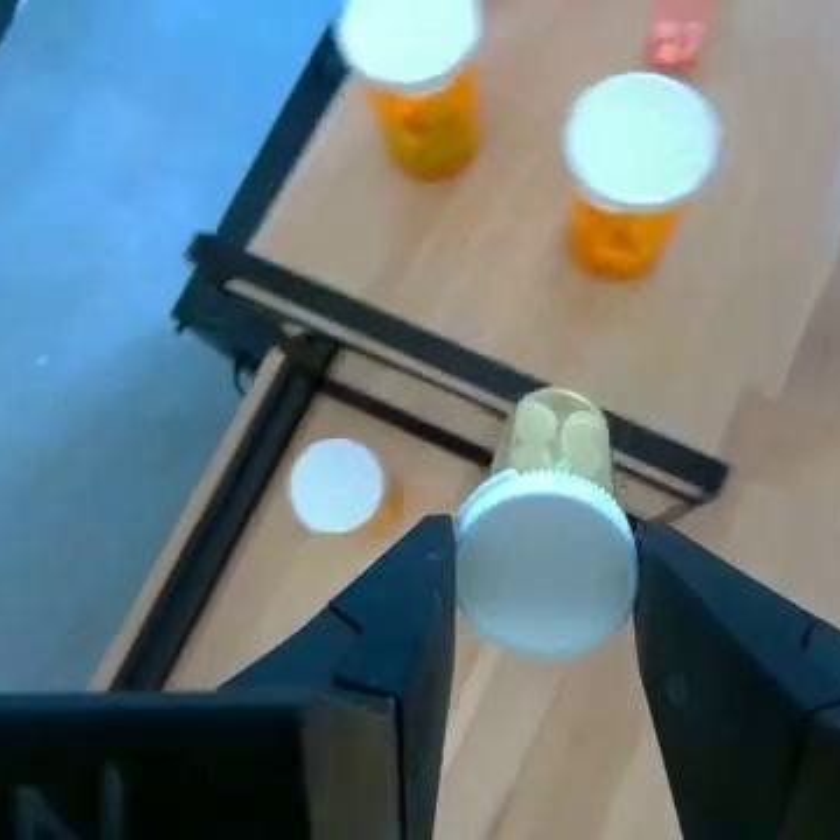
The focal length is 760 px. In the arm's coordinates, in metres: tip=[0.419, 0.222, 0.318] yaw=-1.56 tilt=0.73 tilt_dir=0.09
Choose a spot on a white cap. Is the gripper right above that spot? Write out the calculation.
White cap: pixel (549, 558)
Going straight down, the gripper lands at: (553, 559)
Offset right in the picture ~ 0.000 m
Offset up in the picture ~ -0.002 m
Picture right, in the arm's axes = (cos(yaw), sin(yaw)) = (cos(-1.56), sin(-1.56)) = (0.011, -1.000)
Picture up, in the arm's axes = (-sin(yaw), cos(yaw)) = (1.000, 0.011)
Move = offset right * picture right + offset up * picture up = 0.000 * (0.011, -1.000) + (-0.002) * (1.000, 0.011) = (-0.002, 0.000) m
New position = tip + move = (0.419, 0.222) + (-0.002, 0.000) = (0.417, 0.222) m
Distance to move = sqrt((-0.002)**2 + 0.000**2) = 0.002 m
Lined up (within 0.02 m)? 0.002 < 0.02, so yes
